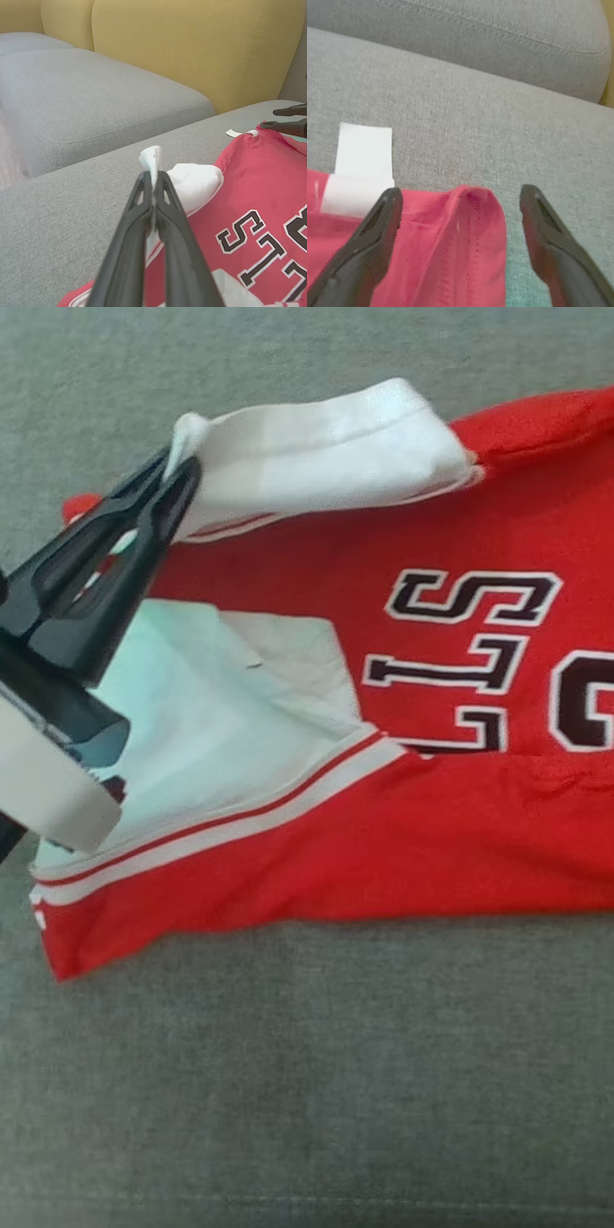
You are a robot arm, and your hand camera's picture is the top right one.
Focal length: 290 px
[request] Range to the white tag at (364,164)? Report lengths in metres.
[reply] I'd estimate 0.136 m.
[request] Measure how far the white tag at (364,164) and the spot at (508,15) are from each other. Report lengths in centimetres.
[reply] It comes to 26.6 cm.
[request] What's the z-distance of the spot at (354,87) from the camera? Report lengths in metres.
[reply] That's 0.171 m.
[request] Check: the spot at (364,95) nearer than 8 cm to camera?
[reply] No
